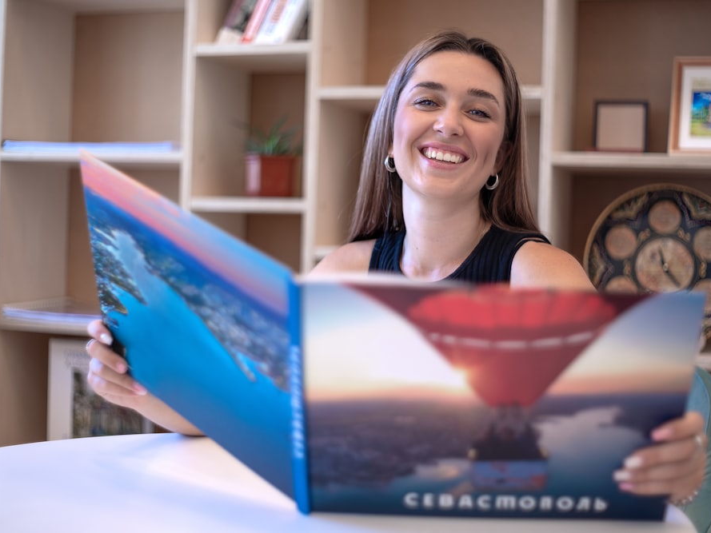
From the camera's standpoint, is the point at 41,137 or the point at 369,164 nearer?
the point at 369,164

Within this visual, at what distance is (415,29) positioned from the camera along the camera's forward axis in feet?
8.21

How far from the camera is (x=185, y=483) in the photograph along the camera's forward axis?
0.93 m

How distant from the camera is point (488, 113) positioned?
1.54m

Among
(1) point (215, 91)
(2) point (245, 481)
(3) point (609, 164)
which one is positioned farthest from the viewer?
(1) point (215, 91)

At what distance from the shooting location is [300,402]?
0.71 metres

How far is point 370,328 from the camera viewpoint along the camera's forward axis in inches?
26.6

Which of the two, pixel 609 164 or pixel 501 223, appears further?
pixel 609 164

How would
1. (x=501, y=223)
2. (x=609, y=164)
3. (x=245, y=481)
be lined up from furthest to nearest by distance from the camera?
(x=609, y=164) > (x=501, y=223) > (x=245, y=481)

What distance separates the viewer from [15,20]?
260cm

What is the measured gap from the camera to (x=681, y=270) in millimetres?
2173

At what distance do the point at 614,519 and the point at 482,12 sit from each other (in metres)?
1.94

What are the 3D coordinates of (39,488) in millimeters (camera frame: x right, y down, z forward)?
(-321, 226, 899)

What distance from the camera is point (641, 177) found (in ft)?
7.67

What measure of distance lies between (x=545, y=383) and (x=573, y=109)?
1.81 meters

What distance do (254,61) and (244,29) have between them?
10 centimetres

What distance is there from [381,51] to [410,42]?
0.09 metres

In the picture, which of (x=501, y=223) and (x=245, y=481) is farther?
(x=501, y=223)

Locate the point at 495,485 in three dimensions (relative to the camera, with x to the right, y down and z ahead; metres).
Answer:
(0.12, 0.18, 0.72)

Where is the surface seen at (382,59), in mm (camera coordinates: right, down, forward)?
(79, -599, 2536)

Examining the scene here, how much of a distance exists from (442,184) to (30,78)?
167cm

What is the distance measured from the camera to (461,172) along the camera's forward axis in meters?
1.53

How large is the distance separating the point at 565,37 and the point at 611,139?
30 cm
